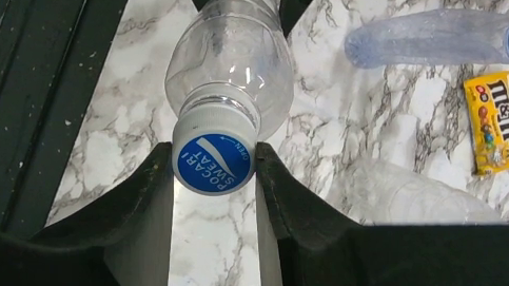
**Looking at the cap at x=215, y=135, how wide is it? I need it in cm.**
2.6

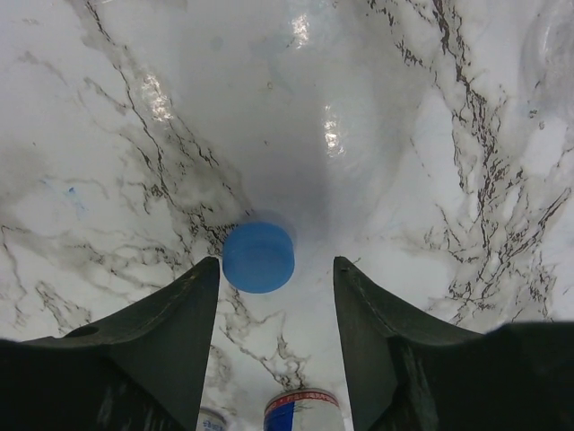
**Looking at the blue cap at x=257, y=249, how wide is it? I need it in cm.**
3.1

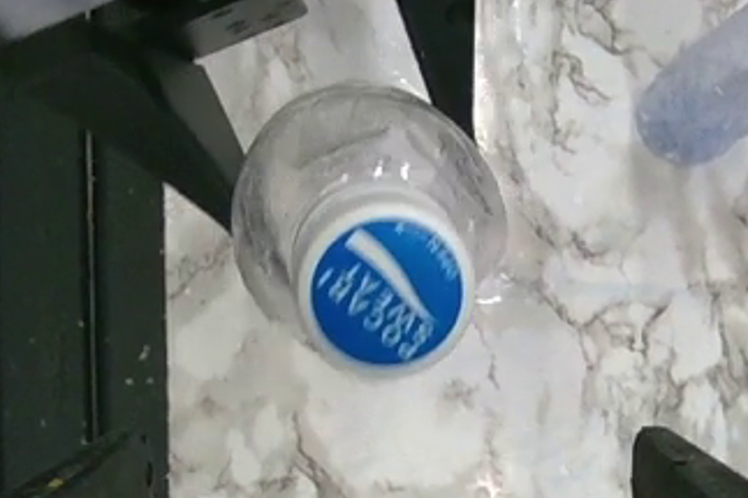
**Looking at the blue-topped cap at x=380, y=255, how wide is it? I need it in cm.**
2.7

